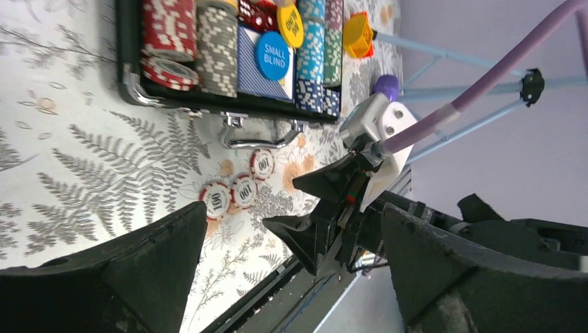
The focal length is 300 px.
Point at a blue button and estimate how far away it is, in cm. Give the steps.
Pixel: (272, 53)
Endpoints: (272, 31), (272, 80)
Size in pixels = 80 - 31 = 49 px
True size ≈ 5.1 cm
Depth = focal length × true size / size in pixels = 300 × 5.1 / 49 = 31.2 cm
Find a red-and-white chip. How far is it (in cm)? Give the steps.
Pixel: (215, 194)
Endpoints: (209, 182), (223, 215)
Size in pixels = √((223 - 209)² + (215 - 182)²) = 36 px
True size ≈ 3.9 cm
Depth = focal length × true size / size in pixels = 300 × 3.9 / 36 = 32.5 cm
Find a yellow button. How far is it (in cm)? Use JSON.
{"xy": [290, 27], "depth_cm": 33.4}
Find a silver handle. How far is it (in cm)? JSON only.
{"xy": [234, 119], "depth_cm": 28.4}
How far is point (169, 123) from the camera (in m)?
0.27
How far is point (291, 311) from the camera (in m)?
0.43
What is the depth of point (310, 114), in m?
0.36
